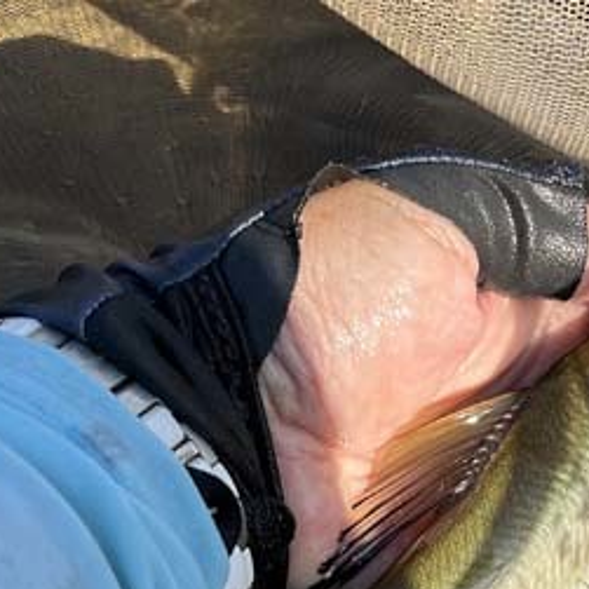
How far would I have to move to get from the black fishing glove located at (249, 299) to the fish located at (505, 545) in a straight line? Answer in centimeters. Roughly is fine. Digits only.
9

